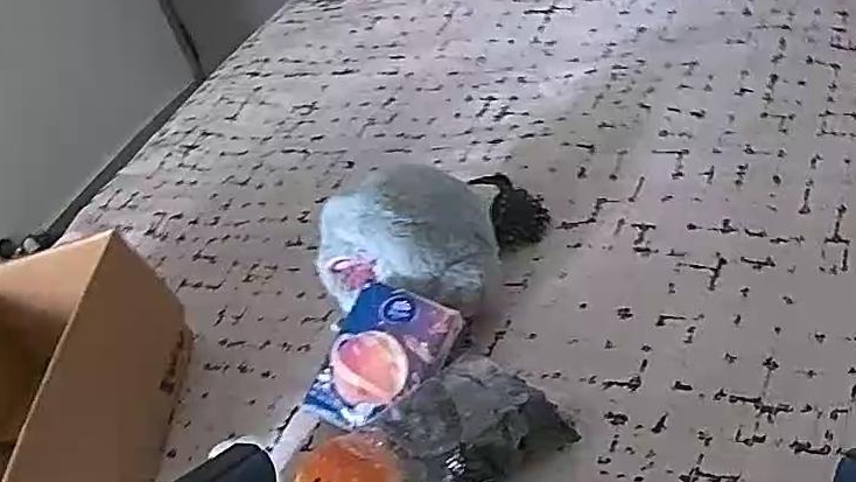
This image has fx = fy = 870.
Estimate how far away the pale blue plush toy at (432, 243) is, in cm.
46.5
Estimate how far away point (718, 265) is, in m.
0.446
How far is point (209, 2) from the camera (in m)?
1.797
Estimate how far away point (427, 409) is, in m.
0.378
